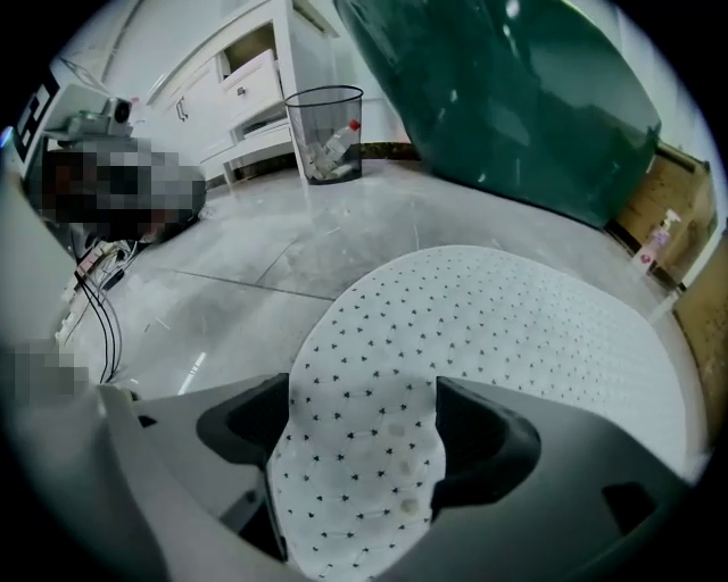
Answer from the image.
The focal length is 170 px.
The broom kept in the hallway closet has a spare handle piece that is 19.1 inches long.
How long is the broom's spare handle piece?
19.1 inches
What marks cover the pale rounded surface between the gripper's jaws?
Small dark dot-like marks
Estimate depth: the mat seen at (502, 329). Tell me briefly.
Somewhere near 12 cm.
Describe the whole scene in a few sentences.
A wide, curved view shows the inside of a room with a grey floor, with gripper jaws over a pale patterned surface at the bottom. Behind it are white cabinets, a dark wire bin with bottles in it, and a large glossy green object. Cables run along the floor on the left, and a pump bottle stands on the right.
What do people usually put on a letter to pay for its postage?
A stamp
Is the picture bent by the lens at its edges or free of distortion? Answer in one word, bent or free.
Bent
